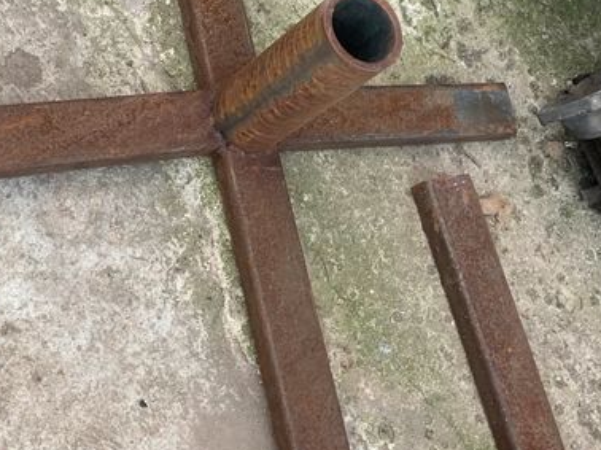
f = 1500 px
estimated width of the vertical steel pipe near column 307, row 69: 0.1 m
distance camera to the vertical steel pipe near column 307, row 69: 1.5 m
